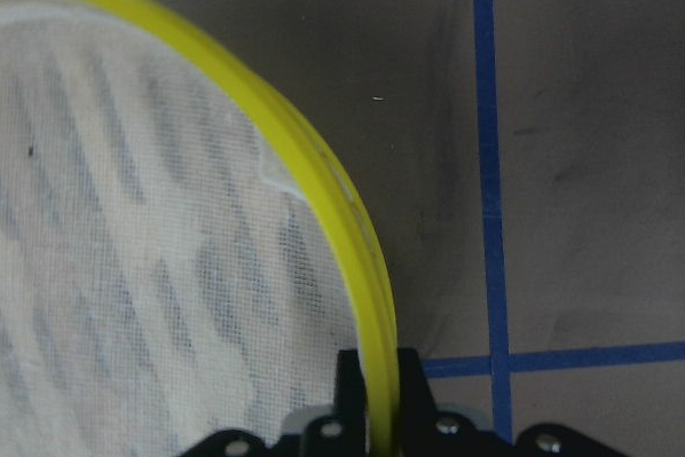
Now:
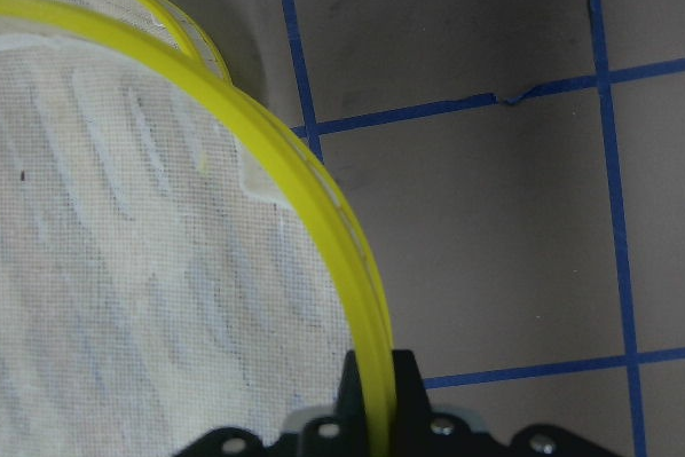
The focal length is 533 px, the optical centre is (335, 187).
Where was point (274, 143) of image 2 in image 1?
moved
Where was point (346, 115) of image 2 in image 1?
[558, 345]
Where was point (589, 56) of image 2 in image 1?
out of view
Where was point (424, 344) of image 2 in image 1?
out of view
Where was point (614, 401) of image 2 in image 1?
out of view
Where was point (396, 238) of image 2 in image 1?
out of view
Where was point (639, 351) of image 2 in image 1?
out of view
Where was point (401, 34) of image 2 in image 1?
[657, 232]
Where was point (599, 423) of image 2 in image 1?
out of view
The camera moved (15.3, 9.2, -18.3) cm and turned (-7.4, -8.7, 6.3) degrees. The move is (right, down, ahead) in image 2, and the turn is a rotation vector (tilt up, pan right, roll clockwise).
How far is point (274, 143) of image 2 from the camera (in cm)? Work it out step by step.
Match in image 1: it moved, so can't triangulate
Depth by eye ≈ 11.7 cm
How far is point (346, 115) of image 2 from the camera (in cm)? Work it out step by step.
Match in image 1: (558, 345)
Lens distortion: small
Without the rotation = (558, 345) rotated by (7.4, 8.7, -6.3) degrees = (666, 251)
Parallax in x = 666 - 346 = 320 px
Pixels from centre = 666 - 335 = 331 px
Depth = (focal length · move right - pixels from centre · move ahead) / parallax = (533 · 15.3 - 331 · (-18.3)) / 320 = (8154.9 - (-6057.3)) / 320 = 14212.2 / 320 = 44.4 cm
